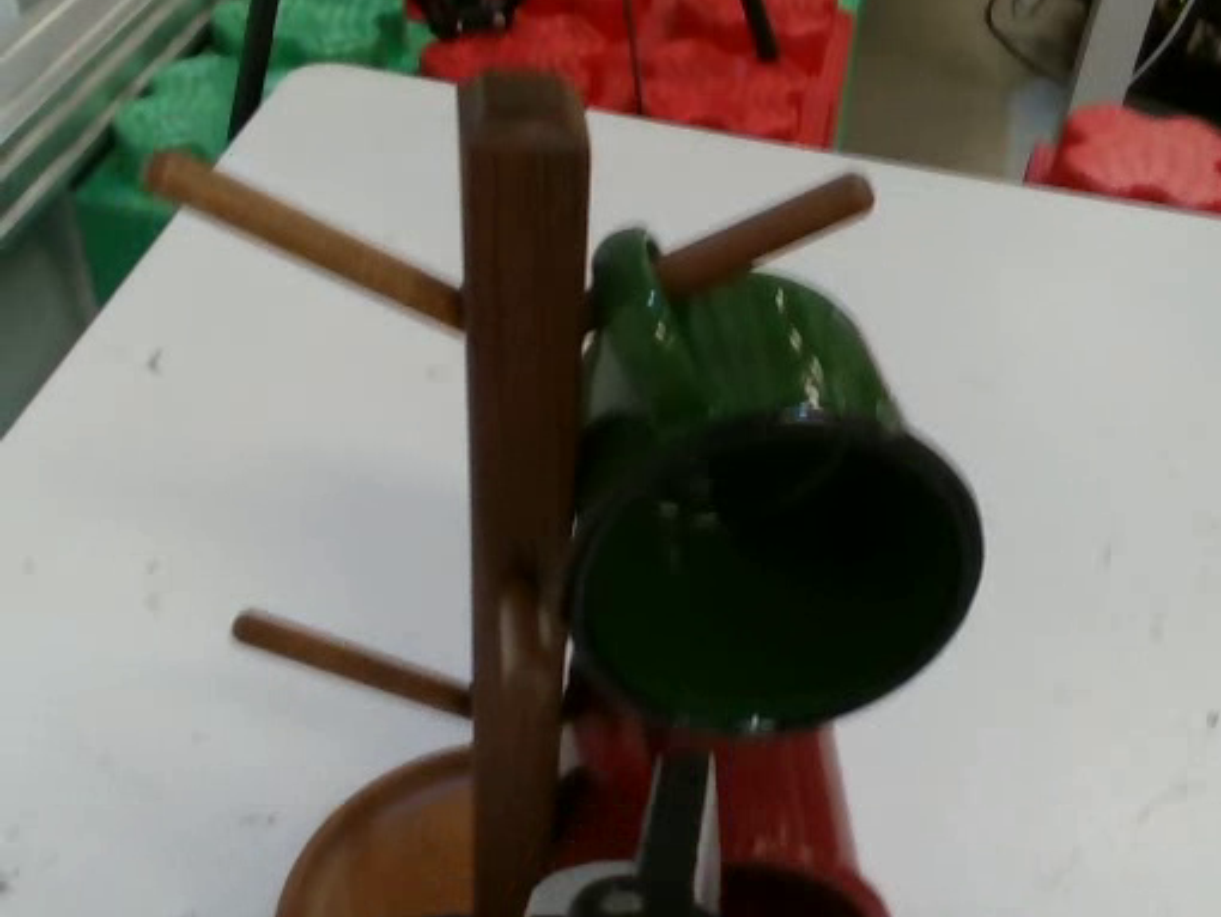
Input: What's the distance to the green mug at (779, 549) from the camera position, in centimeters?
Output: I'd estimate 37 centimeters.
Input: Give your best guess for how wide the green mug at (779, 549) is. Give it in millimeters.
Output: It's about 81 millimeters across.
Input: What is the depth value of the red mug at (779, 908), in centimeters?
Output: The camera is 46 centimeters from the red mug at (779, 908).
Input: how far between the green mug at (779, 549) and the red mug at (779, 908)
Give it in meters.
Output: Close to 0.15 meters.
